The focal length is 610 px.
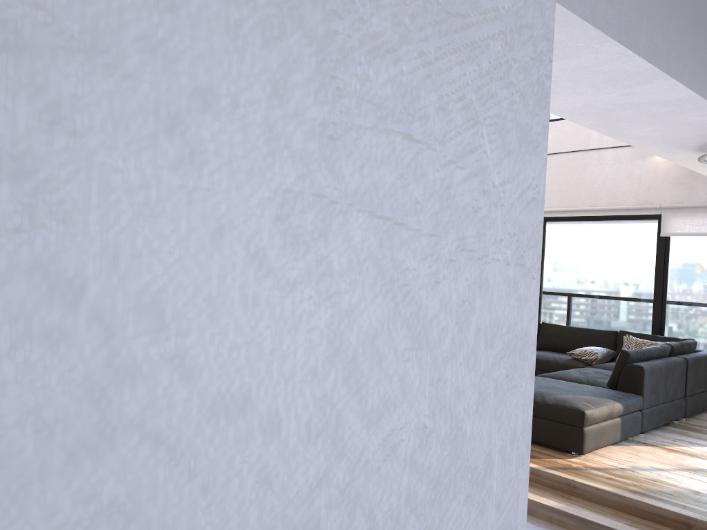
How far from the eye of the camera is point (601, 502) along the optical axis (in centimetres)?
374

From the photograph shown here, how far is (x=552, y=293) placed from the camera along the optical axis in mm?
8087

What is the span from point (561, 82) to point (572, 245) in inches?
230

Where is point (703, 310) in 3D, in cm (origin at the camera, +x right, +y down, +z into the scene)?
(386, 40, 676)

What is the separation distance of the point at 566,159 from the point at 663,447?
426 cm

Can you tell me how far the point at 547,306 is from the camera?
8.14 meters

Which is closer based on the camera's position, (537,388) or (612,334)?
(537,388)

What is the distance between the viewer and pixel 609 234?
7.55m

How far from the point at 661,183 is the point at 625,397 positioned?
3.30 metres

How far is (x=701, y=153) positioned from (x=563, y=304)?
14.9ft

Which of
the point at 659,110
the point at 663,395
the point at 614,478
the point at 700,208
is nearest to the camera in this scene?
the point at 659,110

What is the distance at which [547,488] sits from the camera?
157 inches

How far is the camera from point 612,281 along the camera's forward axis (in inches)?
295

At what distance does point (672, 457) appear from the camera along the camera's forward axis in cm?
448

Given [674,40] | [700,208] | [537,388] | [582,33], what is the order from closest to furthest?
[582,33], [674,40], [537,388], [700,208]

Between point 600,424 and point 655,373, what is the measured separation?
40.6 inches

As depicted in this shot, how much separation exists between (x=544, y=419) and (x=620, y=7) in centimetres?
326

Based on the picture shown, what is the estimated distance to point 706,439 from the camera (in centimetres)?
502

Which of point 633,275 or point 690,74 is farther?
point 633,275

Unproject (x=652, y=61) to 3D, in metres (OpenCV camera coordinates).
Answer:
(1.06, -0.75, 2.17)

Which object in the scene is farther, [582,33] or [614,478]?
[614,478]

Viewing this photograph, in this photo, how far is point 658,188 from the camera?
7.06 m

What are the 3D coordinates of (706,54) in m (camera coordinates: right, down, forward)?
(1.46, -0.91, 2.53)
